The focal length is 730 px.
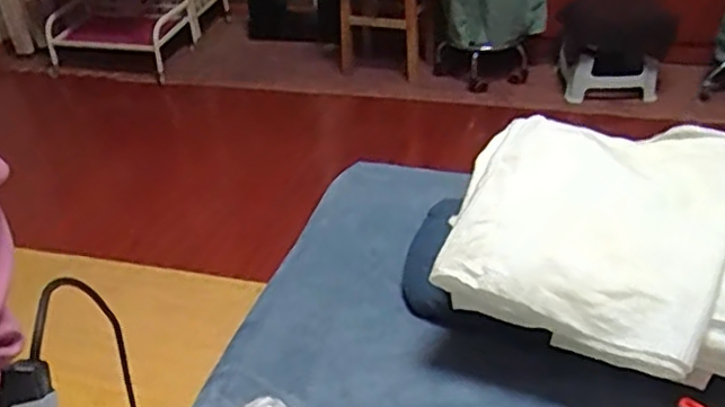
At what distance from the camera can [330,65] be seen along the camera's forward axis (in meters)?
2.692

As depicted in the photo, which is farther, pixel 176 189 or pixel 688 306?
pixel 176 189

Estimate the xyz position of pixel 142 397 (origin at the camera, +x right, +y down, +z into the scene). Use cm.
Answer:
(-46.1, 40.6, 148.7)

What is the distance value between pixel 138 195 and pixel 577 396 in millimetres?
2318

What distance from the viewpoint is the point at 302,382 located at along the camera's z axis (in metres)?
0.626

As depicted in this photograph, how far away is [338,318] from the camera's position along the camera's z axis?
0.685 metres

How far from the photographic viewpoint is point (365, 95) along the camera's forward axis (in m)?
2.587

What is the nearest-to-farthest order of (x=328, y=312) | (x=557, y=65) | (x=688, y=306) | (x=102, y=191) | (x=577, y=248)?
(x=688, y=306) → (x=577, y=248) → (x=328, y=312) → (x=557, y=65) → (x=102, y=191)

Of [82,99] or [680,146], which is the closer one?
[680,146]

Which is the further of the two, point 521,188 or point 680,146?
point 680,146

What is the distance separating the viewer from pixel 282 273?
743 mm

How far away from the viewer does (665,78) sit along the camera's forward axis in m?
2.664

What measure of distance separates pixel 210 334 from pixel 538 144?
1.073 meters

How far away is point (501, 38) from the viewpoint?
2.320 m

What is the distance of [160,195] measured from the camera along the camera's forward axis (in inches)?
105.16

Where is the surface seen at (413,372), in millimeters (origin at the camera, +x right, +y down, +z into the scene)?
(44, 147, 626)

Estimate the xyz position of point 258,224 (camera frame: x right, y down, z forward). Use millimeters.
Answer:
(-381, 80, 2654)

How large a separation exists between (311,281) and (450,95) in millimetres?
1797

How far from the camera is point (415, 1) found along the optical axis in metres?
2.284

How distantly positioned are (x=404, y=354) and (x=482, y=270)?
111 millimetres

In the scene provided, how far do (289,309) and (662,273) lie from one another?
1.096 ft

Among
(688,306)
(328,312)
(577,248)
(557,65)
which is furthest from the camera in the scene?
(557,65)

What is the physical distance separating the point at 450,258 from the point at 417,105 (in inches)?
75.86
